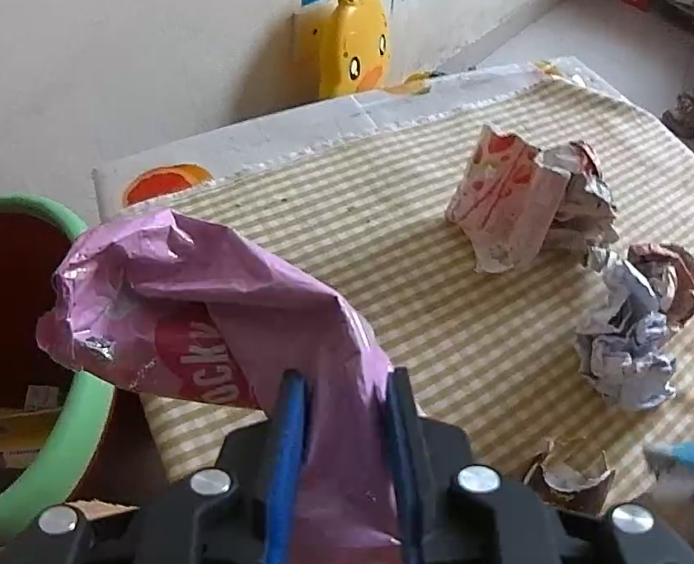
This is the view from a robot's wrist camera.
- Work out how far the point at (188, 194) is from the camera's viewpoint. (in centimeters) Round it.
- It's about 36 cm away.
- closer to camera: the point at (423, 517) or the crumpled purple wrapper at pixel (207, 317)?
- The point at (423, 517) is closer.
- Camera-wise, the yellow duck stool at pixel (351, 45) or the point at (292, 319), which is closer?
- The point at (292, 319) is closer to the camera.
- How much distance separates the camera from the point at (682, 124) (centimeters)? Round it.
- Roughly 122 cm.
